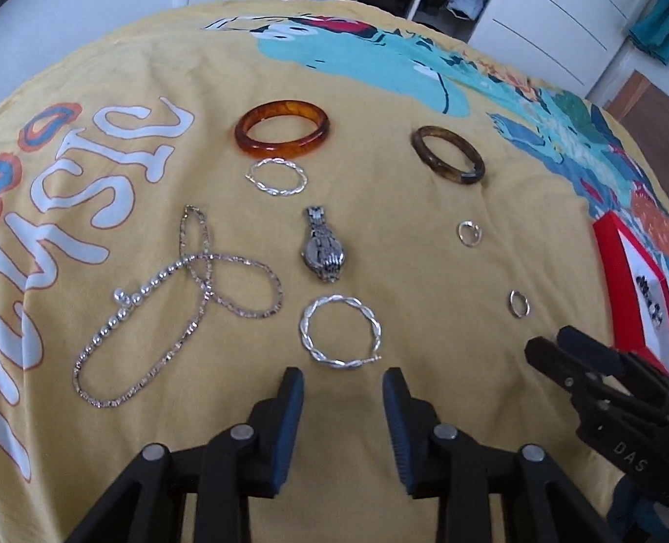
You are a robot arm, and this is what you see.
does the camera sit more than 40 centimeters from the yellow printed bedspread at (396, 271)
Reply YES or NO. NO
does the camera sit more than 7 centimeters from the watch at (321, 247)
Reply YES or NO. YES
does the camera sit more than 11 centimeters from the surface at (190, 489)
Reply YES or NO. NO
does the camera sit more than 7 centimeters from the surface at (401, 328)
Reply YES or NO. YES
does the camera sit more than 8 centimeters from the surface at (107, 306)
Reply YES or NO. YES
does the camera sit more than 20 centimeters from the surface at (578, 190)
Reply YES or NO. YES
